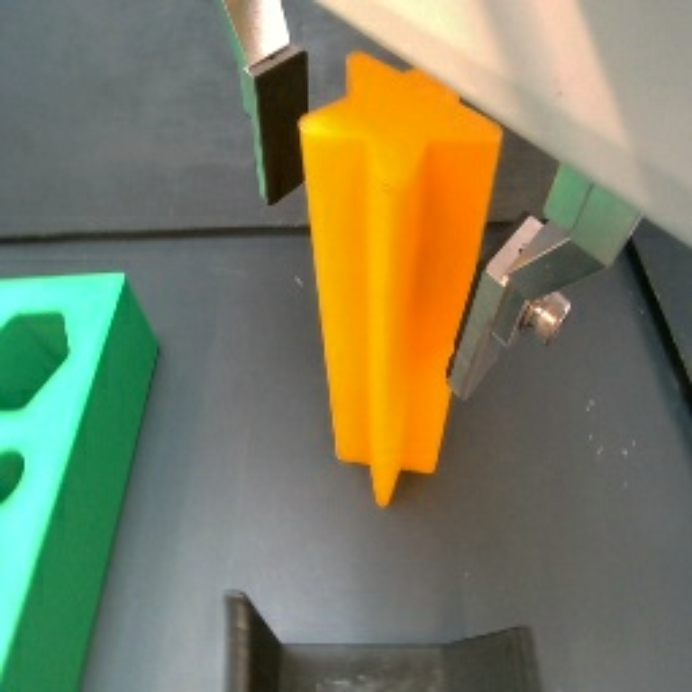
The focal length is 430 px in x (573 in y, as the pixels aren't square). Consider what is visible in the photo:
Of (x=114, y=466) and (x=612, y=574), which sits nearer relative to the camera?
(x=612, y=574)

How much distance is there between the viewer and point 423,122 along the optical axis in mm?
113

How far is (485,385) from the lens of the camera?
0.249m

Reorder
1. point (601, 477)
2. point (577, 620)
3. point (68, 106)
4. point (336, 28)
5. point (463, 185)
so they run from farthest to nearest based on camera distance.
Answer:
1. point (68, 106)
2. point (336, 28)
3. point (601, 477)
4. point (577, 620)
5. point (463, 185)

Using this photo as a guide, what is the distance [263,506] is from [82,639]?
92 mm

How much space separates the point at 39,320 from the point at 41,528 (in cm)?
10.1

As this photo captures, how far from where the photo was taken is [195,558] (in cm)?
21.4

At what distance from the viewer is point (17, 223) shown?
1.077ft

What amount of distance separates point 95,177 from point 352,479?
0.259 metres

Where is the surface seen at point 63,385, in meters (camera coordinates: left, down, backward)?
(0.135, 0.013, -0.206)

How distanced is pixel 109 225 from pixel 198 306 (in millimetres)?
99

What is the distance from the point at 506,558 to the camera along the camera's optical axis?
0.204 metres

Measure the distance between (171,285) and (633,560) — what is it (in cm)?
30.1

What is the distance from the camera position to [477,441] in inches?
9.17

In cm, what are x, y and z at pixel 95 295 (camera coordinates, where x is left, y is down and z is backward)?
(13.4, -2.2, -23.3)

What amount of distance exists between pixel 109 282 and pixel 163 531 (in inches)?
4.25

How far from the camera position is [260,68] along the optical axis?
115 mm

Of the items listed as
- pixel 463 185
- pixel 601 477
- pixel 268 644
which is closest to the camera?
pixel 463 185

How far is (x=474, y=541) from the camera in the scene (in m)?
0.208

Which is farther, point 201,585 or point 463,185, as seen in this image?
point 201,585

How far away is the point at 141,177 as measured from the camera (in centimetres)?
31.5

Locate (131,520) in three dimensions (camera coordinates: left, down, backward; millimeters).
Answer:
(111, 69, -225)

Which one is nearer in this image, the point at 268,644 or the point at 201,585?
the point at 268,644
